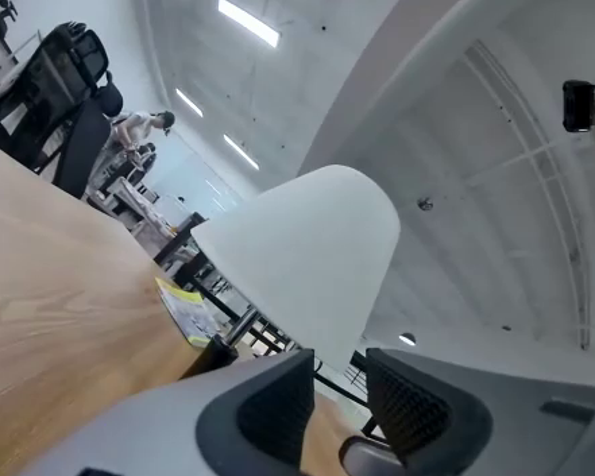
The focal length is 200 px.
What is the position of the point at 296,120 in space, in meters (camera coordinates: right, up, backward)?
(-0.086, 2.326, -3.810)

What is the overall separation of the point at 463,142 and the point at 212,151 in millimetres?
5979

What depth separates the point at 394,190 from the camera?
3.103 meters

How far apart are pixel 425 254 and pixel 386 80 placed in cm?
348.9

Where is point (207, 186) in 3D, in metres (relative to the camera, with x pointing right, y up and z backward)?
(-2.429, 1.371, -5.353)

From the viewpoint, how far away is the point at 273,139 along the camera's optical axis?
4805 millimetres

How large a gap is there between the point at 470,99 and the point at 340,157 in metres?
1.494

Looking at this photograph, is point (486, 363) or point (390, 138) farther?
point (486, 363)

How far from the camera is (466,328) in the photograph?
150.94 inches

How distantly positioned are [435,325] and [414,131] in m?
5.302

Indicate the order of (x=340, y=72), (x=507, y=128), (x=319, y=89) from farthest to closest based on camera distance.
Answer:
(x=319, y=89) > (x=340, y=72) > (x=507, y=128)

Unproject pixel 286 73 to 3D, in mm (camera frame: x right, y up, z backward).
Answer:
(-286, 2834, -3066)

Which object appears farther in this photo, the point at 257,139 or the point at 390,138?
the point at 257,139

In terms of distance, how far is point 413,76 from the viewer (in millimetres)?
918

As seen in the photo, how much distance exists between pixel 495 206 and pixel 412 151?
134.8 cm

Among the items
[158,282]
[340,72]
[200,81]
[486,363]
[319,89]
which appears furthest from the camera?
[200,81]

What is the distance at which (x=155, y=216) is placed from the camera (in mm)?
1697

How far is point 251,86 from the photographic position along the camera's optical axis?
3.892 meters

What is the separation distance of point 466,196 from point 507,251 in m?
1.113

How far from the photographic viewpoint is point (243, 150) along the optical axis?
5.387m

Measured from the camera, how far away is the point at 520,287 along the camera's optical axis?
2093 mm

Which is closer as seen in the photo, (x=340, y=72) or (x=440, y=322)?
(x=340, y=72)

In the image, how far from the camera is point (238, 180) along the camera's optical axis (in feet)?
19.118
